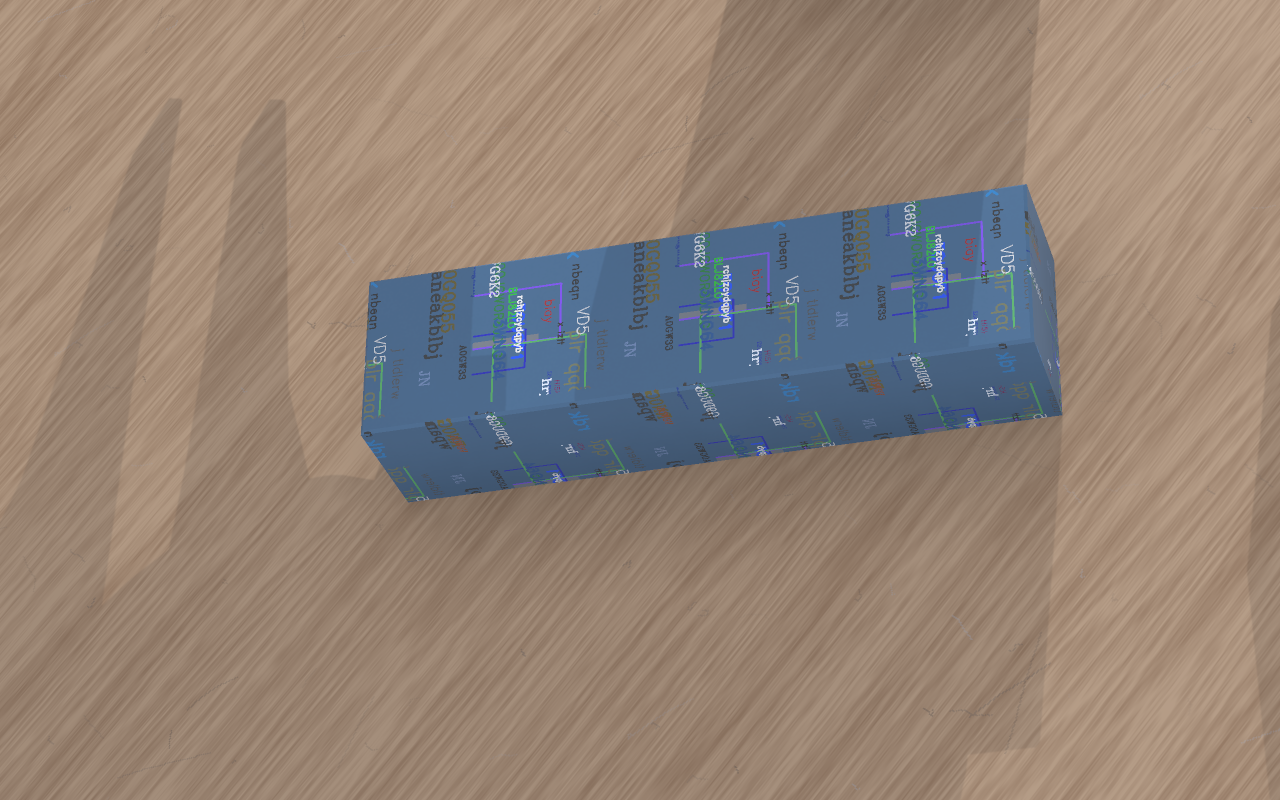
The camera is separated from the box at column 714, row 346 by 94.8 centimeters.
The box at column 714, row 346 lies at a distance from point column 743, row 243 of about 3.1 centimeters.
The picture puts point column 232, row 86 at a depth of 108.8 centimeters.
The distance of point column 232, row 86 from point column 661, row 580 is about 22.4 centimeters.
